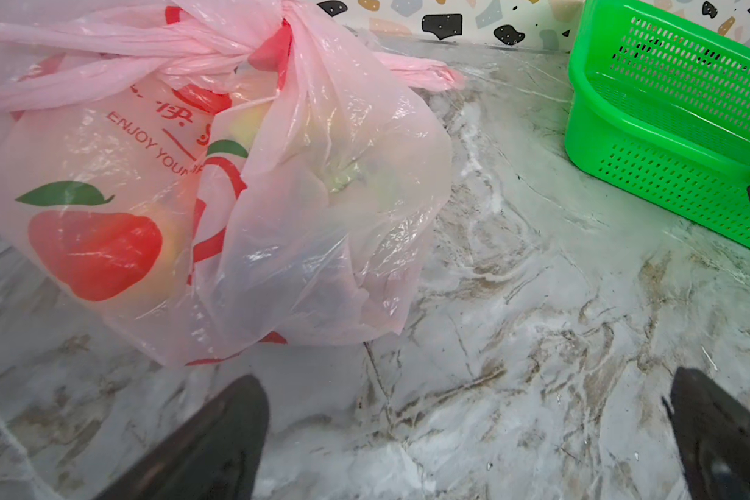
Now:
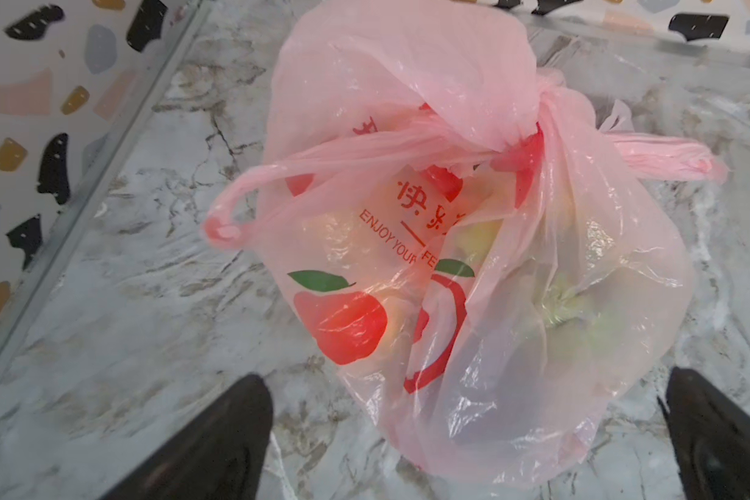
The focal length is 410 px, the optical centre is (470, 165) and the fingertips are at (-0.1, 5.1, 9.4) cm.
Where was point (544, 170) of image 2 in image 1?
[298, 55]
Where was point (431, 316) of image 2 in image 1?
[208, 200]
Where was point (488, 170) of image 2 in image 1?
[248, 69]
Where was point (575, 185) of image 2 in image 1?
[328, 66]
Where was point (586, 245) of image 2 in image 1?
[350, 115]
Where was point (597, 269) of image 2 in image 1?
[363, 133]
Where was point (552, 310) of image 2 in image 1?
[333, 177]
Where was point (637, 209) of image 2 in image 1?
[387, 82]
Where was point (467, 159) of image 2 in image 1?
[225, 65]
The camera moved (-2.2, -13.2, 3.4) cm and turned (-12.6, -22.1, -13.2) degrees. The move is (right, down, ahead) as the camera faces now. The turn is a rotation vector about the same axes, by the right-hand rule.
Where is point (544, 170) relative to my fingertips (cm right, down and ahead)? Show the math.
Same point in image 1: (298, 55)
Lens distortion: small
With the camera's turn undone = (298, 55) rotated by (12.6, 22.1, 13.2) degrees = (497, -58)
Shift in y = -58 - 170 = -228 px
Pixels from centre = -58 - 165 = -223 px
Depth = (focal length · move down - pixels from centre · move ahead) / shift = (410 · (-13.2) - (-223) · 3.4) / (-228) = (-5412 - (-758.2)) / (-228) = -4653.8 / (-228) = 20.4 cm
Right of the camera = (x - centre x) · depth / focal length = (544 - 470) · 20.4 / 410 = 3.7 cm
Down from the camera = (y - centre y) · depth / focal length = (170 - 165) · 20.4 / 410 = 0.2 cm
Offset = (right, down, depth) - fingertips = (3.7, 0.2, 20.4) - (-0.1, 5.1, 9.4) = (3.8, -4.9, 11.0) cm
Would the fingertips close on that exact spot? no
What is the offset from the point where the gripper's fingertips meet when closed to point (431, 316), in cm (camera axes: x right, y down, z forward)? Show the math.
Same point in image 1: (208, 200)
Lens distortion: small
With the camera's turn undone = (208, 200) rotated by (12.6, 22.1, 13.2) degrees = (400, 74)
Shift in y = 74 - 316 = -242 px
Pixels from centre = 74 - 165 = -91 px
Depth = (focal length · move down - pixels from centre · move ahead) / shift = (410 · (-13.2) - (-91) · 3.4) / (-242) = (-5412 - (-309.4)) / (-242) = -5102.6 / (-242) = 21.1 cm
Right of the camera ≈ -2.0 cm
Down from the camera ≈ 7.2 cm
Offset = (right, down, depth) - fingertips = (-2.0, 7.2, 21.1) - (-0.1, 5.1, 9.4) = (-1.9, 2.1, 11.7) cm
Would the fingertips close on that exact spot? no
